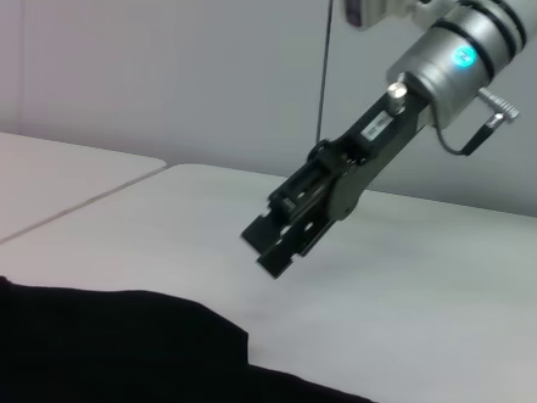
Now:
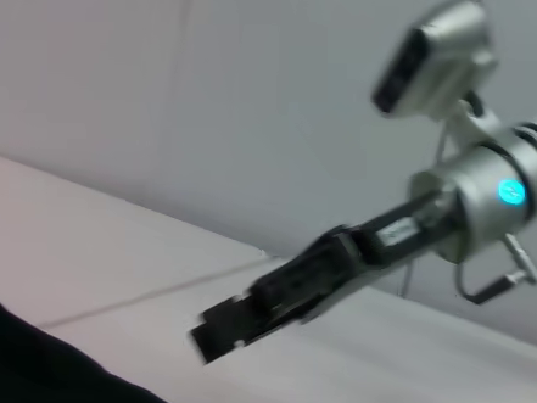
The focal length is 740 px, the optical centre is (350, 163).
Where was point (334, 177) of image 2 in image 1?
[223, 69]
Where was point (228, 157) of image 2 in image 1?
[103, 66]
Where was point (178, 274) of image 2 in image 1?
[66, 200]
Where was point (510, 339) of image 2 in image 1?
[430, 203]
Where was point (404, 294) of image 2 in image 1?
hidden
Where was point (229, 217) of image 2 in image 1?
[118, 130]
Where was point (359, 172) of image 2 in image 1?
[249, 59]
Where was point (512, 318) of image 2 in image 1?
[429, 182]
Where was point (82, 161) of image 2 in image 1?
out of view
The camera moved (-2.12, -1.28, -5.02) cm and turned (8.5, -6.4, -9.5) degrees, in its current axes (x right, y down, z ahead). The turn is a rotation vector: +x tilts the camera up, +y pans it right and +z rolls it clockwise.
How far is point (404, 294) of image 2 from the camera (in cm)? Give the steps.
Same point in image 1: hidden, so can't triangulate
Depth ≈ 93.1 cm
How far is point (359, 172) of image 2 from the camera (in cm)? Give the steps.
Same point in image 1: (249, 59)
Lens distortion: small
Without the rotation = (249, 59) rotated by (-8.5, 6.4, 9.5) degrees = (342, 161)
Shift in x = 342 - 359 = -17 px
Pixels from centre = 342 - 350 = -8 px
Depth = (focal length × move right - pixels from centre × move ahead) / shift = (740 × (-2.12) - (-8) × (-5.02)) / (-17) = (-1568.8 - 40.16) / (-17) = -1608.96 / (-17) = 94.6 cm
